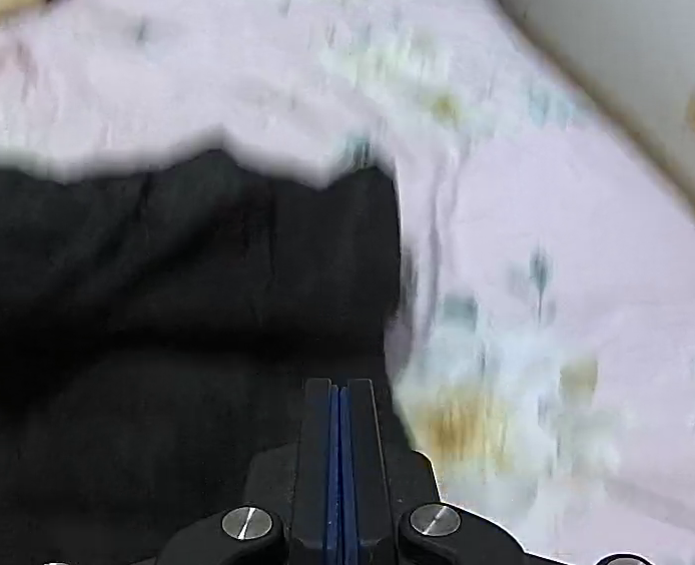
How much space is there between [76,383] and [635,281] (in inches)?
16.20

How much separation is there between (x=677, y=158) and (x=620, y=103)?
1.129 ft

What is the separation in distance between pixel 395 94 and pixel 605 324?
399mm

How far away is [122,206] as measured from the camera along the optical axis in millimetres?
434

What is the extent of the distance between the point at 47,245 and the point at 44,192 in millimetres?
92

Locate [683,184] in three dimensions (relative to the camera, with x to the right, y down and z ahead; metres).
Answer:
(0.861, -0.238, 1.409)

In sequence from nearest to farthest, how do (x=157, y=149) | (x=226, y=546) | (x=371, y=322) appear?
(x=226, y=546), (x=371, y=322), (x=157, y=149)

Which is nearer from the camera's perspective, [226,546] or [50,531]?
[226,546]

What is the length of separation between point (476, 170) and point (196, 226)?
28.6cm

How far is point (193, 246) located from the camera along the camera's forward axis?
15.81 inches

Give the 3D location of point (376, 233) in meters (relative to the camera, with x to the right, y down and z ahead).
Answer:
(0.020, -0.033, 0.424)

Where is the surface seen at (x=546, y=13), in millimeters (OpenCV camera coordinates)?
(764, -1011, 2119)

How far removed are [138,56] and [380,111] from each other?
0.416 metres

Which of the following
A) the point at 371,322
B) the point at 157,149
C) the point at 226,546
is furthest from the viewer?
the point at 157,149

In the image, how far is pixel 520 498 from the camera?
317 mm

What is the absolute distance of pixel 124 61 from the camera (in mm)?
836

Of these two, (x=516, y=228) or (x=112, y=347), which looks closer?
(x=112, y=347)

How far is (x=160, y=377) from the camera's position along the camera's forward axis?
0.378m

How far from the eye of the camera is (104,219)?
1.363 feet

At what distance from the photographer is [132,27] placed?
3.187 ft

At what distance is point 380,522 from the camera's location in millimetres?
79

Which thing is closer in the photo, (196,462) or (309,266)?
(196,462)

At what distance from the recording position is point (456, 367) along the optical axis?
404 millimetres
